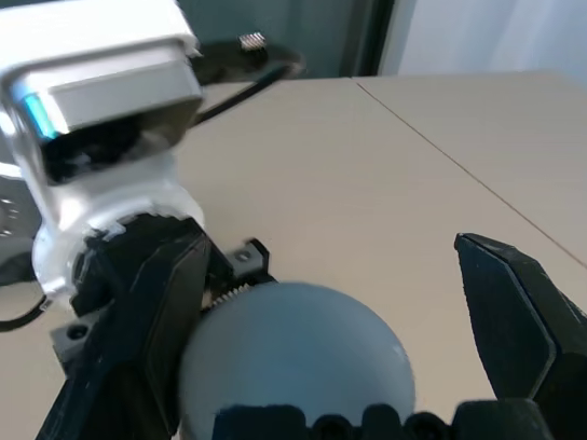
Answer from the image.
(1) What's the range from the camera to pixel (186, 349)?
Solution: 9.7 centimetres
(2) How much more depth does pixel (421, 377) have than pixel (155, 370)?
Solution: 25.1 centimetres
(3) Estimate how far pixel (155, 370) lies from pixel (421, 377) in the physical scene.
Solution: 29.8 centimetres
